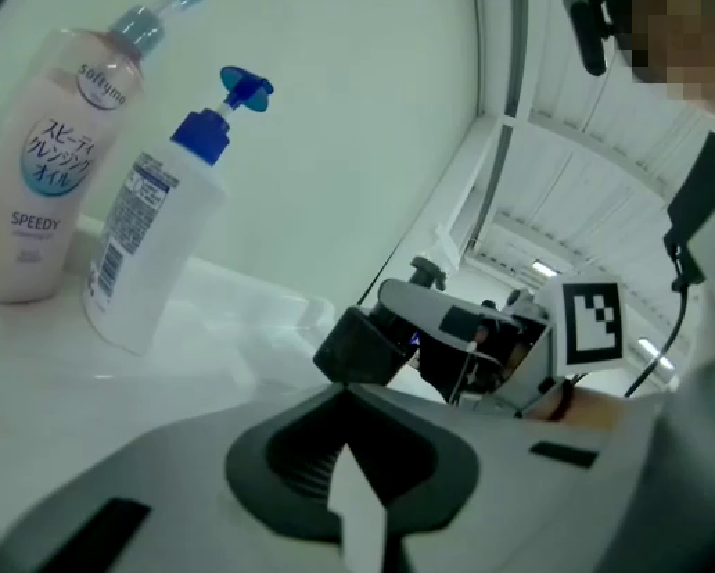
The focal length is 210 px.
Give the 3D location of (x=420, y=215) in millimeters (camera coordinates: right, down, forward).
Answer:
(398, -442, 1249)

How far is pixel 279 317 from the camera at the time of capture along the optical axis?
0.294m

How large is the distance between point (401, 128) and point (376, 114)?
17.5cm

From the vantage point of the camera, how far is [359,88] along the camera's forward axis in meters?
0.414

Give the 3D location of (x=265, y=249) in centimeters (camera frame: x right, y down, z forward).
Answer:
(-22.5, -9.2, 47.9)

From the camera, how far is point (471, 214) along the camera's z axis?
6.940 feet

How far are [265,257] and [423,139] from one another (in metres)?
0.850

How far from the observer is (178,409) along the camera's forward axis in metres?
0.084

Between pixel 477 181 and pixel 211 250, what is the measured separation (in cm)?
259.1

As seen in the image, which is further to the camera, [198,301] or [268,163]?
[268,163]

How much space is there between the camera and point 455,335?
5.26 inches

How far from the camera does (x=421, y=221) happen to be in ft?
4.068

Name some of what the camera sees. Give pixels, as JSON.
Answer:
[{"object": "pink pump bottle", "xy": [46, 190]}]

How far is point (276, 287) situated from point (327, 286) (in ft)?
1.770

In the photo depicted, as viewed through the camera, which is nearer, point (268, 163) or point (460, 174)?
point (268, 163)

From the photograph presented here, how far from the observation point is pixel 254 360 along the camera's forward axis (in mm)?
188

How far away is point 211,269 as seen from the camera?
191 millimetres

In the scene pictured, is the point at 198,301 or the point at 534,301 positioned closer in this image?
the point at 534,301
